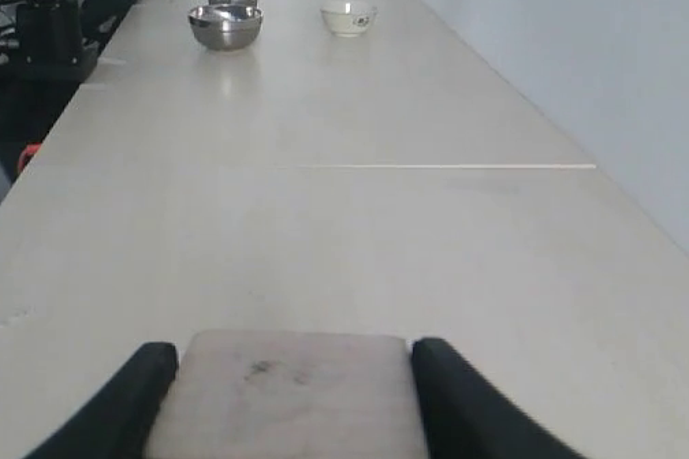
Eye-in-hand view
Q: Measured side to side, is the white bowl at pixel 346,18 larger than 0.04m? Reply YES or NO.
A: YES.
Q: Can you tell how far the white bowl at pixel 346,18 is from the camera?
A: 1.3m.
